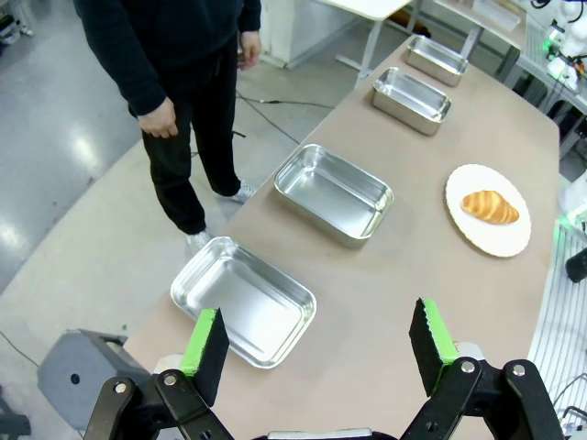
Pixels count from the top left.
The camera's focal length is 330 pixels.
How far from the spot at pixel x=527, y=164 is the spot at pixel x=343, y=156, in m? approx. 0.523 metres
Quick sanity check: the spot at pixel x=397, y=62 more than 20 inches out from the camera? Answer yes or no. yes
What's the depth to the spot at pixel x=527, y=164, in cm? approx. 71.7 centimetres
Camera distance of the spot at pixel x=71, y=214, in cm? approx. 151.1 centimetres
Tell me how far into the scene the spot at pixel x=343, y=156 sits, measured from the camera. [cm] approx. 65.1 centimetres
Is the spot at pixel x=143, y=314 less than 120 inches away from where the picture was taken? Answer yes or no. yes
